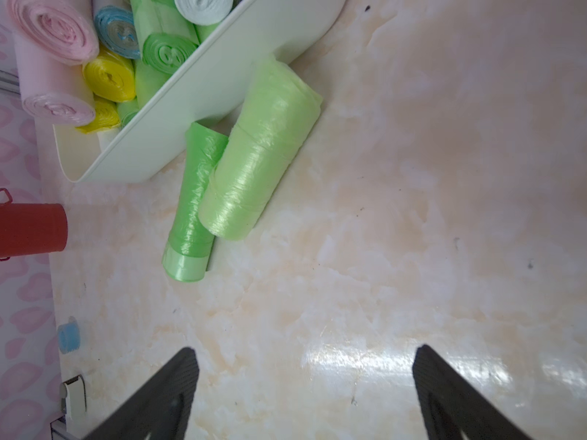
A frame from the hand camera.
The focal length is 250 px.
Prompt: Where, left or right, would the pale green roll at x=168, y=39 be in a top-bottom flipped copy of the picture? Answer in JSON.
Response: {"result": "left"}

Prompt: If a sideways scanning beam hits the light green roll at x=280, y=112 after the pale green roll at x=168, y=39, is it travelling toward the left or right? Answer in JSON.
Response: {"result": "right"}

